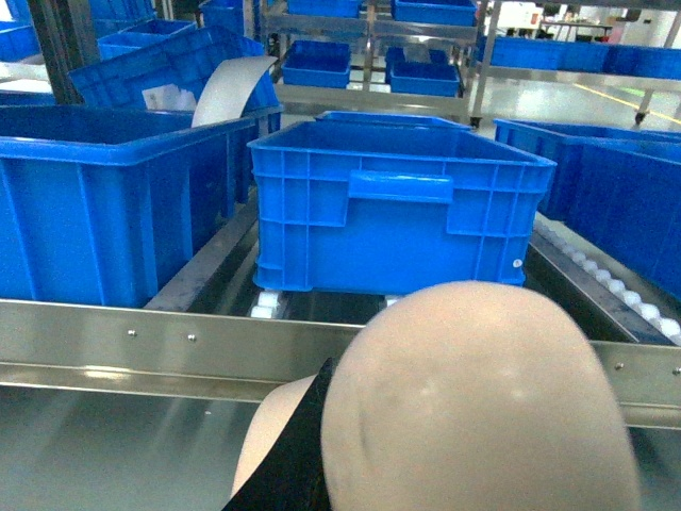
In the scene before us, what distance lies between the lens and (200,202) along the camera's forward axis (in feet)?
1.792

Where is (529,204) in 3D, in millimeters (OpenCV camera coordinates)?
(187, -63, 447)

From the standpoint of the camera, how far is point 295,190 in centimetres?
44.2

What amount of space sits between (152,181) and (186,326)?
0.144 m

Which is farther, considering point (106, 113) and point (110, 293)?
point (106, 113)

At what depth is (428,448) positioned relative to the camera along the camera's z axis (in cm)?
6.5

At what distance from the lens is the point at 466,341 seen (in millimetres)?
76

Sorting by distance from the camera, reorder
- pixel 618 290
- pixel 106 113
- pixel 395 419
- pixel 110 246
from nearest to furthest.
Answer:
pixel 395 419, pixel 110 246, pixel 618 290, pixel 106 113

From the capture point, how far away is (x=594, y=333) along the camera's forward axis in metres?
0.515

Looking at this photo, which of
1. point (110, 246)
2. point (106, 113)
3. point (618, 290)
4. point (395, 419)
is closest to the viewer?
point (395, 419)

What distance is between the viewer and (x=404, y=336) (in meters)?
0.081

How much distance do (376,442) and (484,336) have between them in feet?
0.086

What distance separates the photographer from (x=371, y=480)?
0.221 feet

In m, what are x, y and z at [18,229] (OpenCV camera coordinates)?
(-0.294, -0.032, 0.375)

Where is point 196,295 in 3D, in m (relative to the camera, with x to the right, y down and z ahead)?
(-0.163, 0.032, 0.450)

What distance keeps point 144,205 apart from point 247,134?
38.5cm

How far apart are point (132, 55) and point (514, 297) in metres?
0.981

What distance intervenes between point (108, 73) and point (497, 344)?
0.990 metres

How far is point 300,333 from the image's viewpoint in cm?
42.5

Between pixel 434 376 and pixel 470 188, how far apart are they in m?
0.394

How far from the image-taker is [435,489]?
6.3 centimetres

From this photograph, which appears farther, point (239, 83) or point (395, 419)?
point (239, 83)
